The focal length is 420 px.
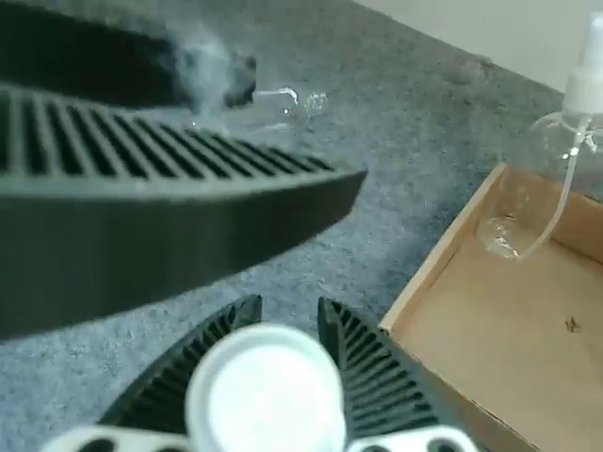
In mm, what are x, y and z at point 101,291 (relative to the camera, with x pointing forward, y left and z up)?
(49, 24, -7)

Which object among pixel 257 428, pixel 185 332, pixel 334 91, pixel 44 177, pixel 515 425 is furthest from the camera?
pixel 334 91

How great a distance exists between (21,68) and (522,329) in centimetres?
25.8

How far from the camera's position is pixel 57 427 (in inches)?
8.21

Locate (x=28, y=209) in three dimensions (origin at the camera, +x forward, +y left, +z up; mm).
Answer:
(40, 26, 2)

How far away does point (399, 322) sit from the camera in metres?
0.218

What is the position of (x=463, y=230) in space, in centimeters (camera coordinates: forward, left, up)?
(25.6, -9.1, -0.2)

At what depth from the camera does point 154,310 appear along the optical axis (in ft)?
0.818

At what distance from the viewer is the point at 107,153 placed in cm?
4.8

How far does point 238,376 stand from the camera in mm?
81

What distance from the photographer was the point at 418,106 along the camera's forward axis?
0.376 meters

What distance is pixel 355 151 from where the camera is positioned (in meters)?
0.339

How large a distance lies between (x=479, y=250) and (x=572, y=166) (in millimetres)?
81

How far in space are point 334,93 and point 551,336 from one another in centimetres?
26.0

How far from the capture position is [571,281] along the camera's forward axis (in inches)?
10.49

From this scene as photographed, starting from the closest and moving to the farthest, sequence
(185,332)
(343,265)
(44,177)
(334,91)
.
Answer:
(44,177) → (185,332) → (343,265) → (334,91)

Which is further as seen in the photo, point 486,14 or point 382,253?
point 486,14

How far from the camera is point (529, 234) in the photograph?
281 millimetres

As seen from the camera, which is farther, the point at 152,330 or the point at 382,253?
the point at 382,253

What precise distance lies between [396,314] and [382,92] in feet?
0.816

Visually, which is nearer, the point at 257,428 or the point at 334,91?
the point at 257,428

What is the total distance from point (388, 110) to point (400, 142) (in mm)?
42

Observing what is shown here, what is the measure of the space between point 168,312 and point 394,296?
0.135 metres
